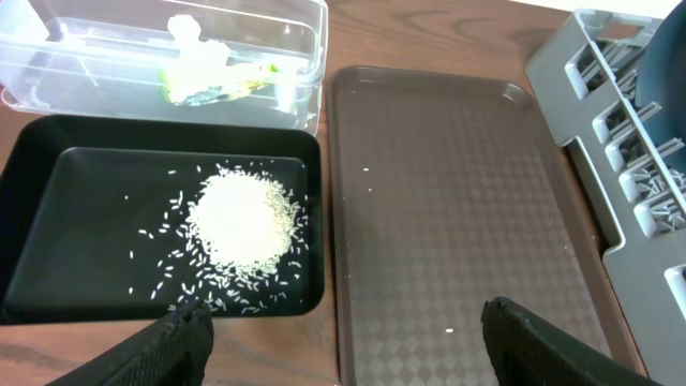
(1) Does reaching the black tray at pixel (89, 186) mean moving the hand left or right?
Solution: left
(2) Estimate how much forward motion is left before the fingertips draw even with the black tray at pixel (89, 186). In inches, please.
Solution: 9
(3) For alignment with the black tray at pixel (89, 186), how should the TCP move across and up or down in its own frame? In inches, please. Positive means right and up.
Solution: (-10, -3)
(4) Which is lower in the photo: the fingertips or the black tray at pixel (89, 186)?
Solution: the fingertips
